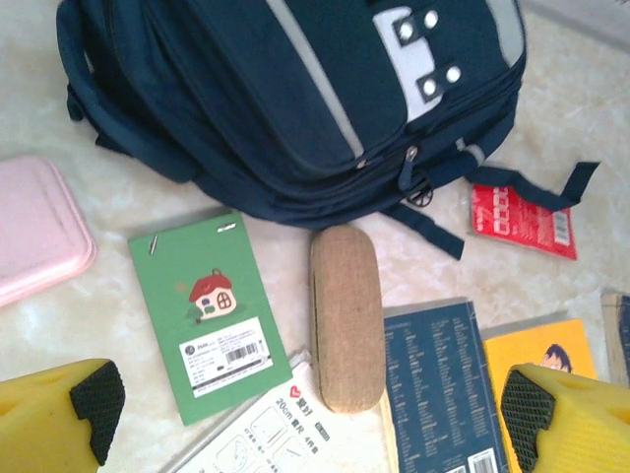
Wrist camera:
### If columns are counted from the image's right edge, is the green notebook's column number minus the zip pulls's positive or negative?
Positive

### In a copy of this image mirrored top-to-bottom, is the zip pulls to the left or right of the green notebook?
Right

